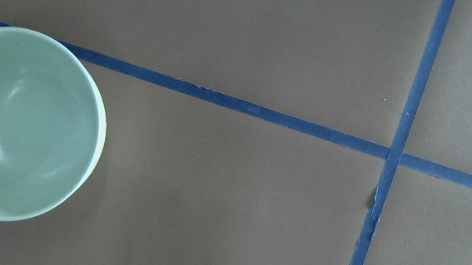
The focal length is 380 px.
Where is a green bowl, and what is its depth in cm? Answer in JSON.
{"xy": [36, 113], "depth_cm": 30.7}
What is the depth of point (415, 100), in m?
0.31
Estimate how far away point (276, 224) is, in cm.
31.5
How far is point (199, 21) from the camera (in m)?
0.32
